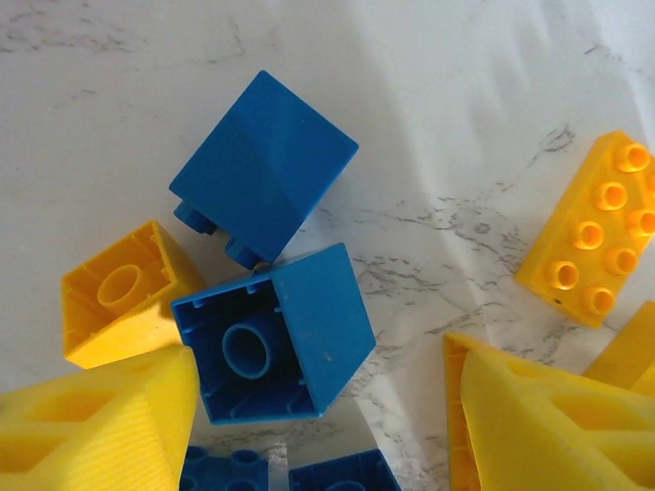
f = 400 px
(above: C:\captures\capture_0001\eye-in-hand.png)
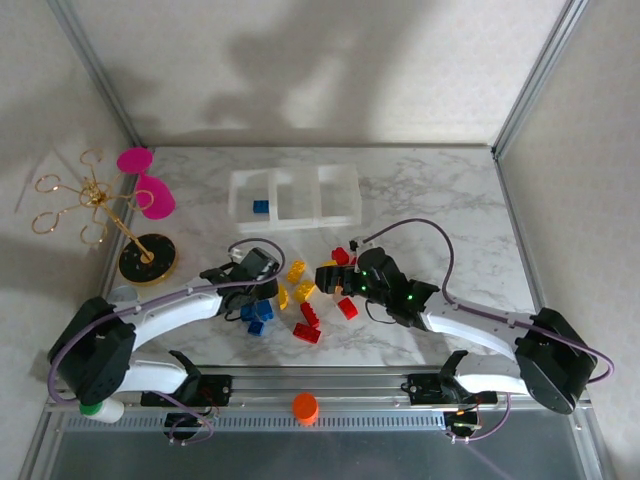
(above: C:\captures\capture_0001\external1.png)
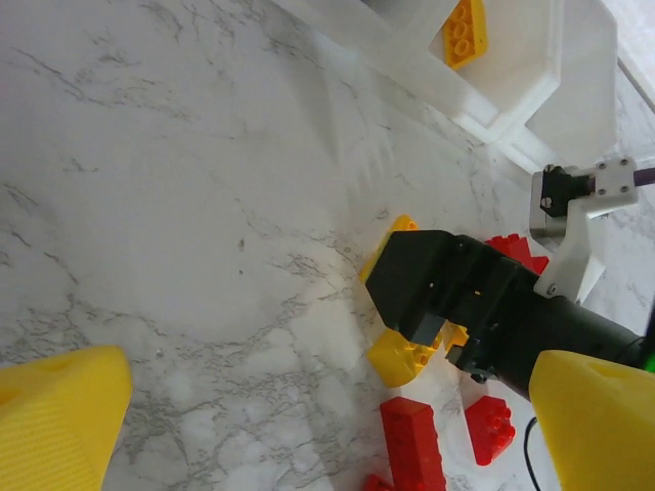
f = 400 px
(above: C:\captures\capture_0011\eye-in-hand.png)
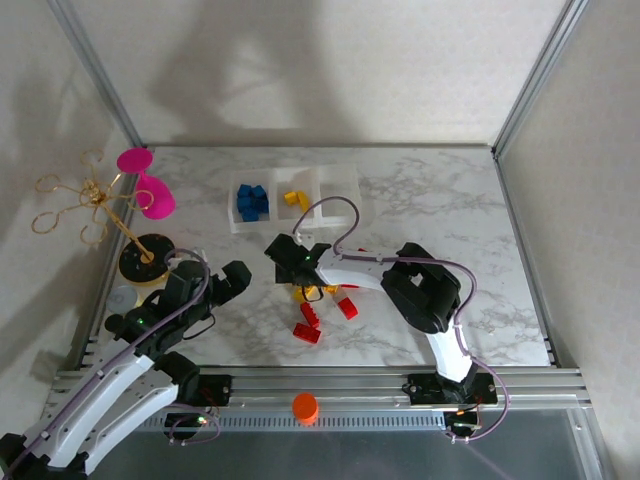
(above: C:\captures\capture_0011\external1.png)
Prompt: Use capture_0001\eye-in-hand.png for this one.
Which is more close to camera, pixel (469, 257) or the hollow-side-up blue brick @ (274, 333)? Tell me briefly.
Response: The closer one is the hollow-side-up blue brick @ (274, 333).

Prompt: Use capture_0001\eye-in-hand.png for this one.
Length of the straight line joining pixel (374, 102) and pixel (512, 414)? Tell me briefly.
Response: I get 104mm.

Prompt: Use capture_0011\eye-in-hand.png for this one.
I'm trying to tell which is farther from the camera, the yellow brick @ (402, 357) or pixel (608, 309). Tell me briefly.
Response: Pixel (608, 309).

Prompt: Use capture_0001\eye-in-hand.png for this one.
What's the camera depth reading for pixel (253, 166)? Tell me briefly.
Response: 99mm.

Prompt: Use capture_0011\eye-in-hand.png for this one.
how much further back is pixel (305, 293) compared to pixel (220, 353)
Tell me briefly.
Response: Around 35mm, I think.

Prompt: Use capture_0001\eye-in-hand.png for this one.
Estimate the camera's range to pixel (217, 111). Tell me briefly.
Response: Depth: 129mm.

